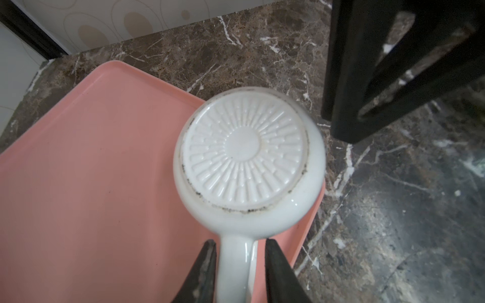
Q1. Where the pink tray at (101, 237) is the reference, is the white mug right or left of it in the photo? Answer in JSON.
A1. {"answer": "right"}

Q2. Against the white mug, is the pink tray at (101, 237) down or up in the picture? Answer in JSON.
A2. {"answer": "down"}

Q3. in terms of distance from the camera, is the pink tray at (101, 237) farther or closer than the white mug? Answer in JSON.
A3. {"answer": "farther"}

